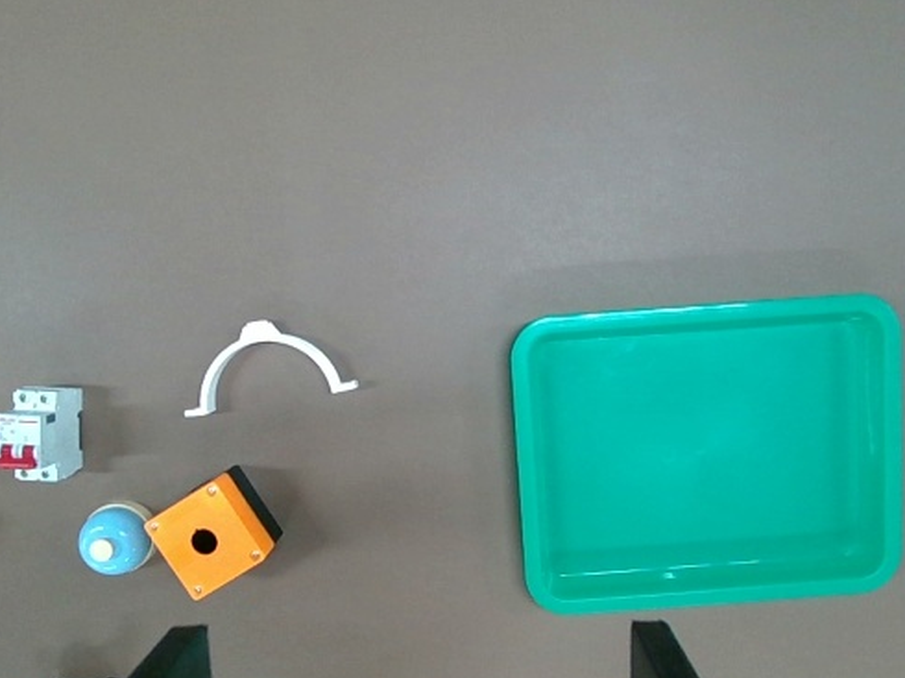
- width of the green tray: 33 centimetres
